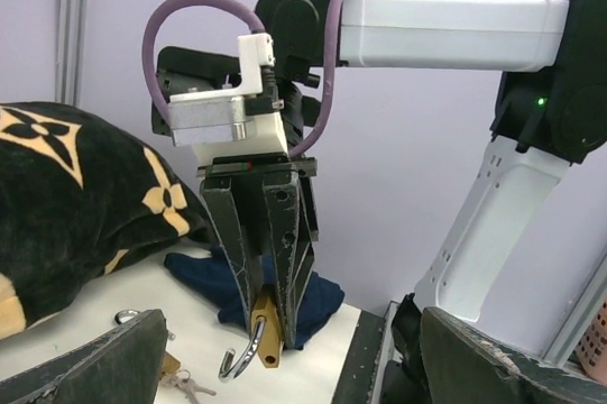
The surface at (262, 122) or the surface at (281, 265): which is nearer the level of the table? The surface at (281, 265) is lower.
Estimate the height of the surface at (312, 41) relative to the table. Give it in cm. Its height is 36.9 centimetres.
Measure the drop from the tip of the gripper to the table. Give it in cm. The tips are 27.4 centimetres up.
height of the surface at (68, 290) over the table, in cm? Its height is 5.8 centimetres.
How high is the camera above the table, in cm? It's 34.9 centimetres up.
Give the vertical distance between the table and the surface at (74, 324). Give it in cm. It's 0.0 centimetres up.
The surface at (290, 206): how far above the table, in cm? It's 26.9 centimetres up.
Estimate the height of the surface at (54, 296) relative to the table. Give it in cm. Its height is 5.8 centimetres.
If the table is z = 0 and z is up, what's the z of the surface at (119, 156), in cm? It's 17.3 centimetres up.
